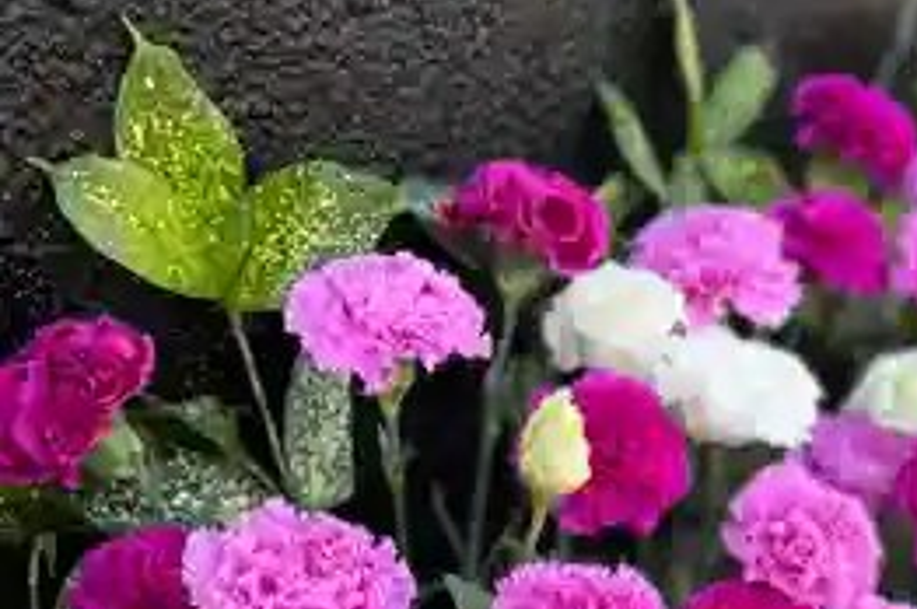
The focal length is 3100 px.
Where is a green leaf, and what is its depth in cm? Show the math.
Pixel: (148, 225)
Edges: (47, 169), (232, 274)
Span in pixels = sqrt((232 - 47)^2 + (274 - 169)^2) = 213 px
Real span: about 6.2 cm
Distance = focal length * real span / span in pixels = 3100 * 6.2 / 213 = 90.2 cm
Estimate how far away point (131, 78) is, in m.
0.896
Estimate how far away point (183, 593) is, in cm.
84.9
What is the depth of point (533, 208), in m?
0.943
